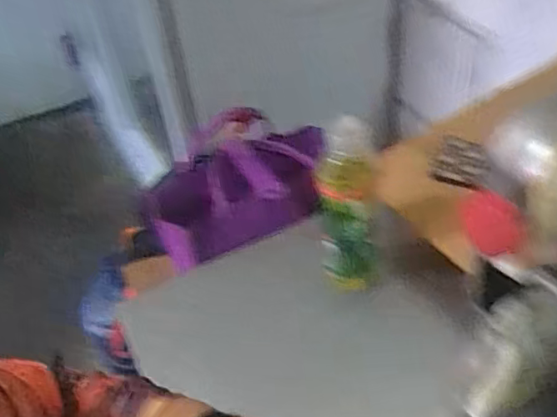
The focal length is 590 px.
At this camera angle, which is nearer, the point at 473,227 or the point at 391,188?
the point at 473,227

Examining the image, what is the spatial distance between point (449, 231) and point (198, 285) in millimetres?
333

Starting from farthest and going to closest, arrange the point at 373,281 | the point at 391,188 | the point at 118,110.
1. the point at 118,110
2. the point at 391,188
3. the point at 373,281

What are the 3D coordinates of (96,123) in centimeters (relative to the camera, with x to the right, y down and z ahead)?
(-60.7, -28.5, 197.6)

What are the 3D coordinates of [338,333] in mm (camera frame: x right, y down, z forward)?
(69, 142, 675)

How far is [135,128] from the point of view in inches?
70.32

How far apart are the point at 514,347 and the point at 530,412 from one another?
10.7cm

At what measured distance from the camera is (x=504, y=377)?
0.548m

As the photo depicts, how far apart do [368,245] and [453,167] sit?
0.154m

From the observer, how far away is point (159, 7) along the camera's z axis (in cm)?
118.8

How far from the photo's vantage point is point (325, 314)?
69.5 cm

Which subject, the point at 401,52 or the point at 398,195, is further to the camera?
the point at 401,52

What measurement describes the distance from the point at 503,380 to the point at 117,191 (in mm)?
1595

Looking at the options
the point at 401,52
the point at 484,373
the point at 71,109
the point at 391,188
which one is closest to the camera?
the point at 484,373

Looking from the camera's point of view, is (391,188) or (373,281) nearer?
(373,281)

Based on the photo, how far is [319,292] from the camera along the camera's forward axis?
2.360ft

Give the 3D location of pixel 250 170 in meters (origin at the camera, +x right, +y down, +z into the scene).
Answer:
(-0.042, -0.057, 0.898)

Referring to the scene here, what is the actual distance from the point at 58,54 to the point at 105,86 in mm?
229

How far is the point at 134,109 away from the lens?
171.6 cm

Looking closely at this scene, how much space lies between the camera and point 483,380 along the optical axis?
56.1cm

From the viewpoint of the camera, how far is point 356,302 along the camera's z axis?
68.8cm

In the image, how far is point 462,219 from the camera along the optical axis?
720mm

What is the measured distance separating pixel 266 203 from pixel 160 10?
557 mm
